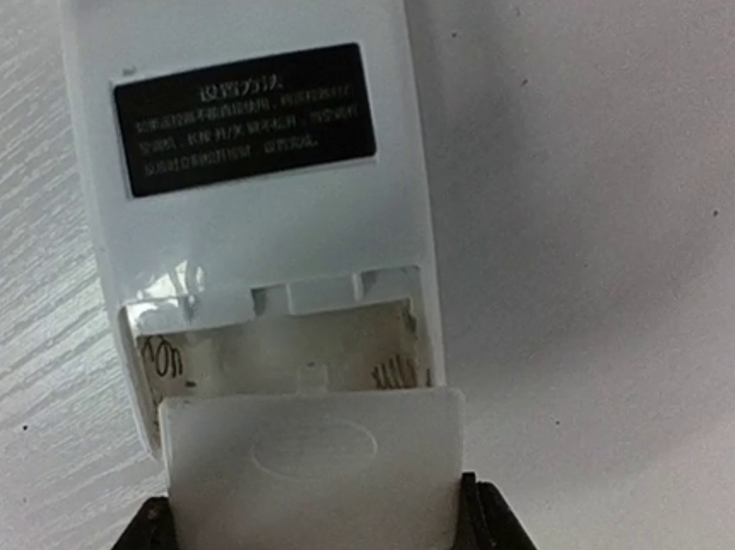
Please give distance of the white battery cover located at x=311, y=479 from the black label located at x=241, y=117.
About 5.4 cm, straight-line.
How far away does the black label located at x=241, y=117 sit from the point where this was shot?
Roughly 8.1 cm.
Depth-wise, which is further back, the surface at x=98, y=532 or the white battery cover located at x=311, y=479?
The more distant is the surface at x=98, y=532.
What's the range from the camera to the surface at x=226, y=228?
It's 8.5 cm away.
Report the depth value at the surface at x=330, y=72.
About 8.1 cm.
From the camera's point of view, is the surface at x=612, y=523 or the surface at x=592, y=55 farther away?
Looks like the surface at x=612, y=523.
How far into the scene is the surface at x=41, y=340, counting from the camera?
Roughly 10.3 cm from the viewpoint.
